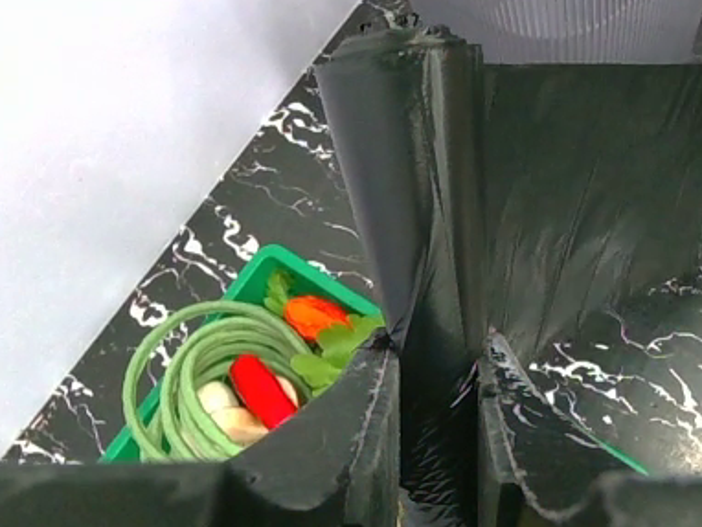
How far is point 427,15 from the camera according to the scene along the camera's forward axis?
0.558 meters

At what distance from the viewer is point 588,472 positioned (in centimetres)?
7.3

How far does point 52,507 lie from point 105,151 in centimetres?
62.9

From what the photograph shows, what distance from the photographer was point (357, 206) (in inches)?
4.69

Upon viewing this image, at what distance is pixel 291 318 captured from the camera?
61.2cm

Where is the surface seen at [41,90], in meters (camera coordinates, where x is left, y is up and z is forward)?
(0.223, 0.126, 0.553)

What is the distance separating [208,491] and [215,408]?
22.82 inches

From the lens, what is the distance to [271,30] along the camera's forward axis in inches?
27.89

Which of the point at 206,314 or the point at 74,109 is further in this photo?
the point at 206,314

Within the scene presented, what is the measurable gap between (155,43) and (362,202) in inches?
21.53

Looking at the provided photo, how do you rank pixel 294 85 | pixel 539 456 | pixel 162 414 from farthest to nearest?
pixel 294 85 → pixel 162 414 → pixel 539 456

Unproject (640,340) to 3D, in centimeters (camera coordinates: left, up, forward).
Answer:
(-23.6, -6.3, 56.0)

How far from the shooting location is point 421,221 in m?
0.112

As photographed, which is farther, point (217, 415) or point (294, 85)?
point (294, 85)

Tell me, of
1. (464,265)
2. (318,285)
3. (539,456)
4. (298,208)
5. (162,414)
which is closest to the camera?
(539,456)

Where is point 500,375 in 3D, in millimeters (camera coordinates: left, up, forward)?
(-24, -18, 115)

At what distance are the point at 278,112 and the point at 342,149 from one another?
0.669 meters

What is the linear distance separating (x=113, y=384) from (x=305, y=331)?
0.702 ft

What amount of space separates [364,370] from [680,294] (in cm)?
52.6

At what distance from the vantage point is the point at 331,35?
783mm

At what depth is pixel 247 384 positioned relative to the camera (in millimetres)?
592

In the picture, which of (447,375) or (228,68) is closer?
(447,375)

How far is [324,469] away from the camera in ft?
0.250
